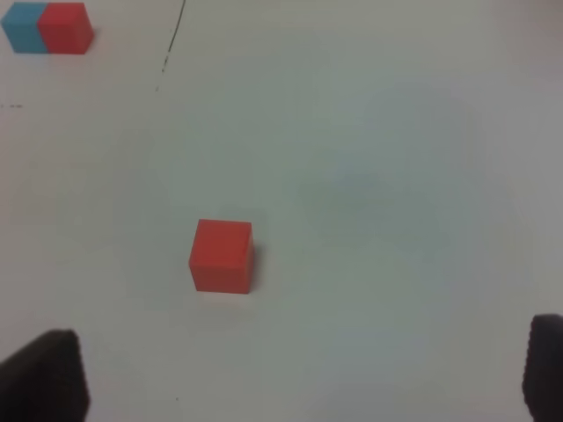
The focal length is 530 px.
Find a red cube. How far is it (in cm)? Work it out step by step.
Position in the image: (222, 255)
Endpoints: (219, 292), (223, 220)
Apparent span = sqrt((223 - 219)^2 + (292 - 220)^2) = 72 px
Actual span: about 4.6 cm
Distance = focal length * actual span / apparent span = 530 * 4.6 / 72 = 33.9 cm
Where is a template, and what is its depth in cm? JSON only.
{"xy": [48, 26], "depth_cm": 48.1}
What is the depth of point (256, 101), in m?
0.462
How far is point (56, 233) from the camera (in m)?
0.371
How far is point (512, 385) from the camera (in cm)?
30.6
